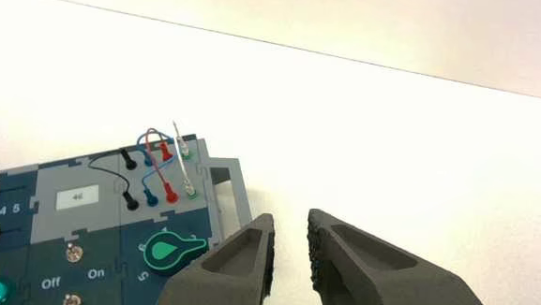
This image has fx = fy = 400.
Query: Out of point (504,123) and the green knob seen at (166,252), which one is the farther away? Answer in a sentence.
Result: In this photo, of point (504,123) and the green knob seen at (166,252), the more distant one is point (504,123).
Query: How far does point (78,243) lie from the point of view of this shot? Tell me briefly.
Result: From the viewpoint of this photo, point (78,243) is 43.7cm away.
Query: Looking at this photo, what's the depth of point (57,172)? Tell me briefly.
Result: The camera is separated from point (57,172) by 48.9cm.
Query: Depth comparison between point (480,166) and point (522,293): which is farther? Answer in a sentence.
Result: From the camera's viewpoint, the farther of point (480,166) and point (522,293) is point (480,166).
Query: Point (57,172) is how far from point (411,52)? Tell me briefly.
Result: The distance separating point (411,52) and point (57,172) is roughly 56.4cm.
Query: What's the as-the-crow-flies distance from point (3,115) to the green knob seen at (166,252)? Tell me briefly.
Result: Point (3,115) and the green knob seen at (166,252) are 45.2cm apart.
